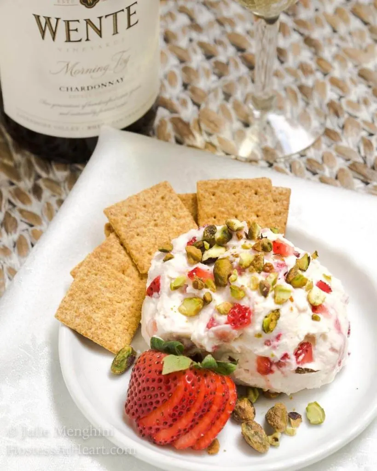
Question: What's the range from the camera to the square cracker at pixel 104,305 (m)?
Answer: Roughly 0.544 m.

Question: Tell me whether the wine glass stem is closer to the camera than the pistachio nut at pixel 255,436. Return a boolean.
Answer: False

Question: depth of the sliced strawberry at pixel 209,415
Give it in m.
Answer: Roughly 0.492 m.

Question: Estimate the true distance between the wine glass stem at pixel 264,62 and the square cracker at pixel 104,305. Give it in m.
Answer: Roughly 0.197 m.

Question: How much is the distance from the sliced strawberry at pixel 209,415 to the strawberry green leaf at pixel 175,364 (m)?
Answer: Roughly 0.026 m.

